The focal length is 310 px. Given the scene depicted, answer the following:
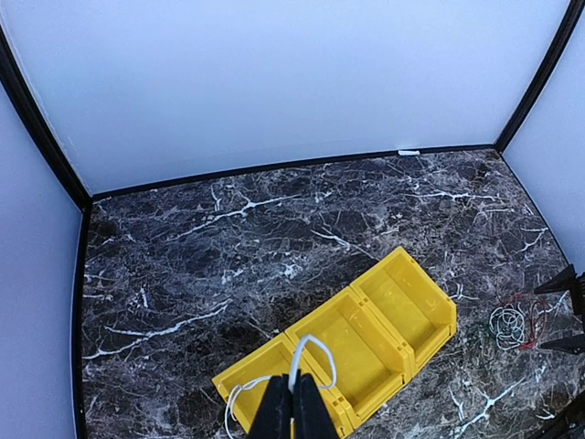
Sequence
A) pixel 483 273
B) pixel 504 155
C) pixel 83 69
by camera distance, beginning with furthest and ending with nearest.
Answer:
pixel 504 155 → pixel 483 273 → pixel 83 69

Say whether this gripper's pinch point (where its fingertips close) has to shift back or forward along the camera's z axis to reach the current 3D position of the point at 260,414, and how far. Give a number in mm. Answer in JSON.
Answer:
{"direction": "back", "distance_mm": 24}

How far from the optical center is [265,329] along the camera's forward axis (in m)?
0.49

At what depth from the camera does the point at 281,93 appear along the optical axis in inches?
22.31

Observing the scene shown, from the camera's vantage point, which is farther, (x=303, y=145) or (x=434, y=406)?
(x=303, y=145)

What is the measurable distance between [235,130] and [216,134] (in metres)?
0.04

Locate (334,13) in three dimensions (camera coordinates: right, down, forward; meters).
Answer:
(0.083, -0.349, 0.445)

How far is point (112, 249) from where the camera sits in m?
0.56

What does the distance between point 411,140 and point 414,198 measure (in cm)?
18.7

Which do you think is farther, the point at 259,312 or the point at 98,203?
the point at 98,203

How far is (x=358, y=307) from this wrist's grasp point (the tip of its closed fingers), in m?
0.38

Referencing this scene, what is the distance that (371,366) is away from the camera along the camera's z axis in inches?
18.02

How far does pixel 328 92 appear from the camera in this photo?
1.927ft

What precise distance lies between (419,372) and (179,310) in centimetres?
42.1

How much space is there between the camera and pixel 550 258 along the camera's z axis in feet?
1.92

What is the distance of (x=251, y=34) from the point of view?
45.3cm

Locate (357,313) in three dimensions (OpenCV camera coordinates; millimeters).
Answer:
(110, 140, 453)

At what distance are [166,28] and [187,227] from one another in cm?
36.6

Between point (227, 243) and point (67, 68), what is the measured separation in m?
0.44

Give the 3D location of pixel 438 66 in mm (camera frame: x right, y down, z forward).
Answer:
(333, -334, 569)

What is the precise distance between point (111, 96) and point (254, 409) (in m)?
0.56

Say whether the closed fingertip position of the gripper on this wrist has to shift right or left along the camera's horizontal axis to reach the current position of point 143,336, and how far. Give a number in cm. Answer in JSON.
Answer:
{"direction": "left", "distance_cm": 24.3}

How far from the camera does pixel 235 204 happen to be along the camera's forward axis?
631 mm

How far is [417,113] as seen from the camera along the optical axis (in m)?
0.68

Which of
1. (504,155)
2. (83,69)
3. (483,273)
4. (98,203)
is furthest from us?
(504,155)

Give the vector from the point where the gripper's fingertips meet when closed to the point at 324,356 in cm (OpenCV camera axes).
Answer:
(5.8, 15.5, 35.9)

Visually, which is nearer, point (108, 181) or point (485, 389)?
point (485, 389)
